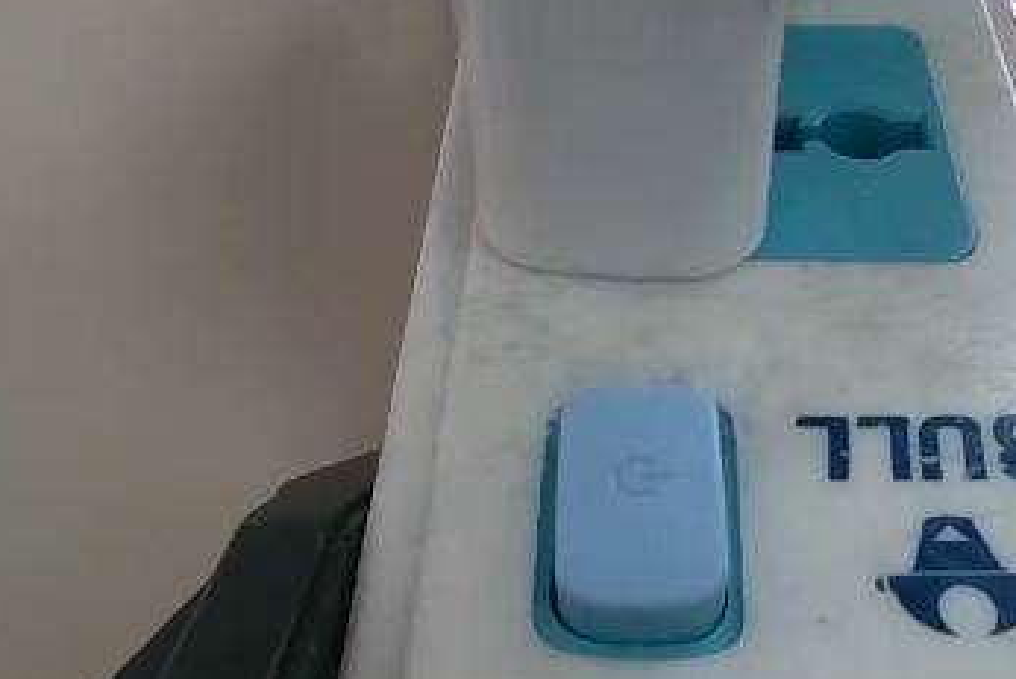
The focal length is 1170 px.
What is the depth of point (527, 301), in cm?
9.1
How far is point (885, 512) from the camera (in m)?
0.078
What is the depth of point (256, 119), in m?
0.155
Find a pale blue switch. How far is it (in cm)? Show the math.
Location: (638, 507)
Edge pixels: (556, 514), (726, 514)
Span in the image = 726 - 556 = 170 px
True span ≈ 1.1 cm
Distance from the camera = focal length · true span / span in the image = 1170 · 1.1 / 170 = 7.6 cm
